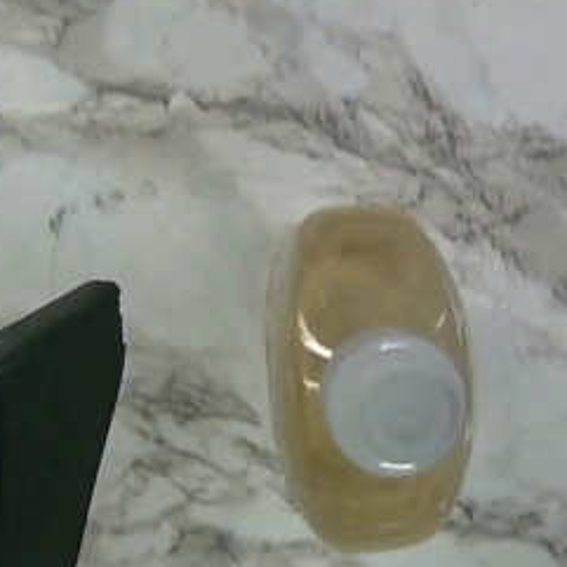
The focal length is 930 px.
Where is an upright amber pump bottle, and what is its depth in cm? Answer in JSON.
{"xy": [370, 412], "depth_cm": 19.1}
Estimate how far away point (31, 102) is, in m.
0.360
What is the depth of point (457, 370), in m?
0.204
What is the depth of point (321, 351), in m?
0.216
